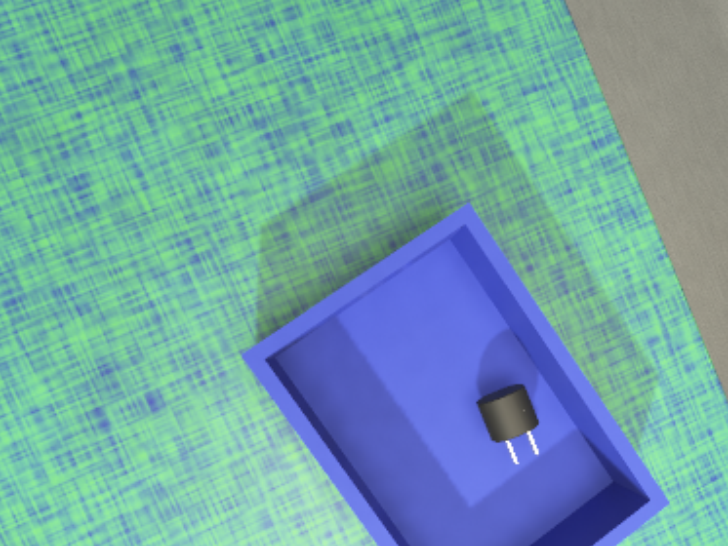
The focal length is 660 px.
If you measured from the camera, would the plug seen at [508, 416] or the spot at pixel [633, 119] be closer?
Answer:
The plug seen at [508, 416].
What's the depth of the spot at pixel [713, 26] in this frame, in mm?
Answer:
About 1078 mm.
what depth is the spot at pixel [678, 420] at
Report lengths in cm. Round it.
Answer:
About 36 cm.
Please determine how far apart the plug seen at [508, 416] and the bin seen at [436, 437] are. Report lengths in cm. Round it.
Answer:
About 5 cm.
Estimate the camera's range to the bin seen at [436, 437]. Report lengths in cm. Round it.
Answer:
About 36 cm.
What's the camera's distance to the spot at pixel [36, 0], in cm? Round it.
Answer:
About 38 cm.
